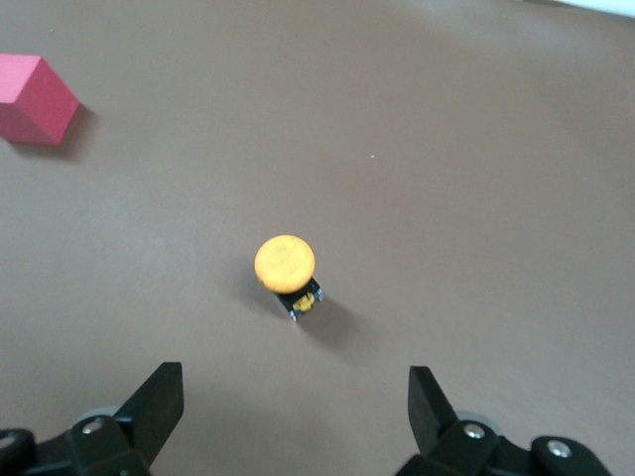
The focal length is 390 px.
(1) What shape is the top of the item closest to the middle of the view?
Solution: Its top is round, like a disc.
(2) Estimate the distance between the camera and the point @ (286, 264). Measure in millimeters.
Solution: 239 millimeters
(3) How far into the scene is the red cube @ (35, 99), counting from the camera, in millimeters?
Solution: 350 millimeters
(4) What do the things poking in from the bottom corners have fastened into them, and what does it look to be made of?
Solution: Screws or bolts, apparently shiny metal.
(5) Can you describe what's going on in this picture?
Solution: The camera looks down at a plain, greyish-brown surface with a small yellow-topped object near the middle and part of a pink block at the left edge. Two black gripper fingers reach in from the bottom corners. A bit of something pale shows at the top right.
